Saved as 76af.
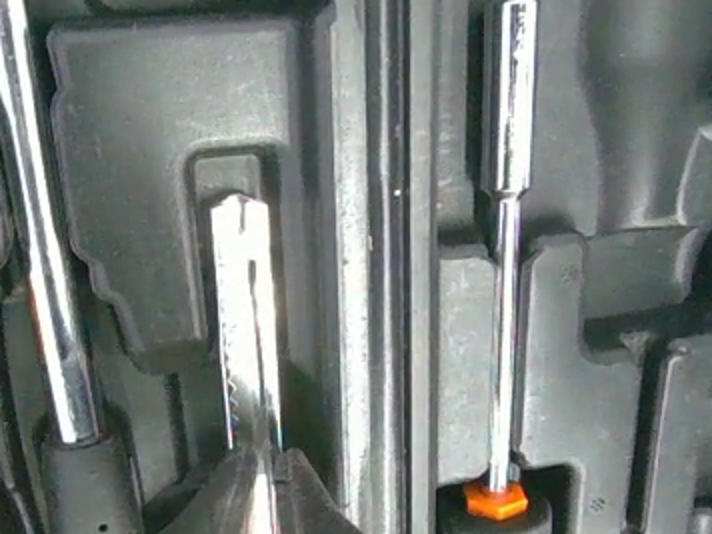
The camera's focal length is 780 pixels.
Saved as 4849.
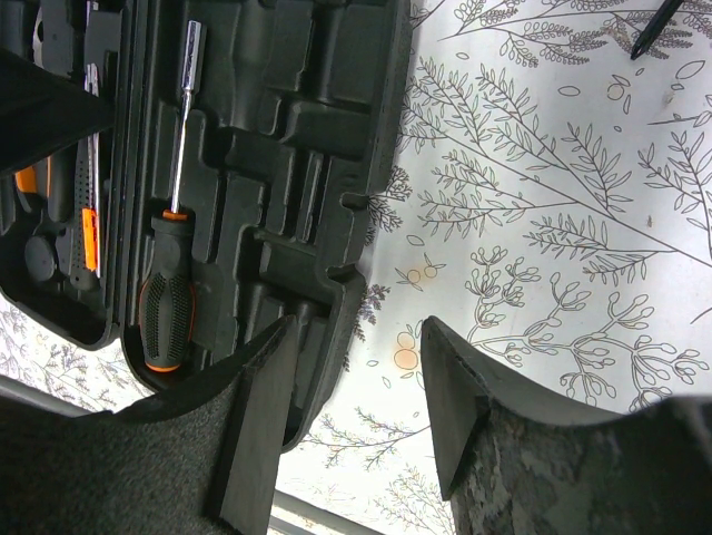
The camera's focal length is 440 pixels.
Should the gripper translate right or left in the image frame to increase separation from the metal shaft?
Right.
